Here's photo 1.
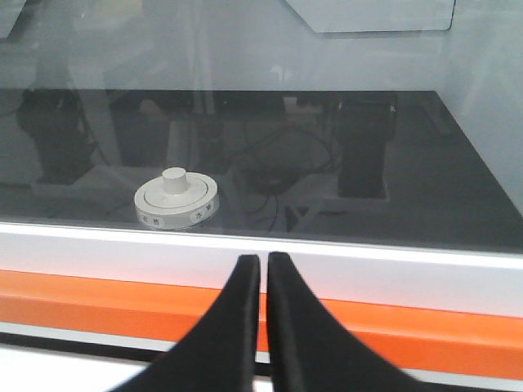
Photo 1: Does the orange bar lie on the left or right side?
right
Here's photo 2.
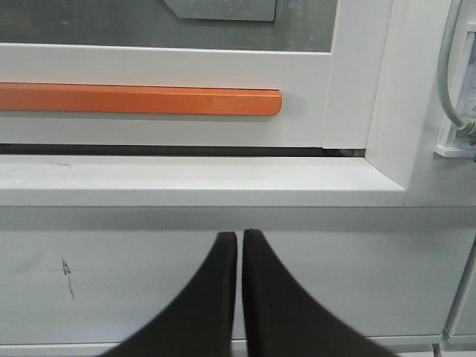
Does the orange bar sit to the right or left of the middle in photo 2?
left
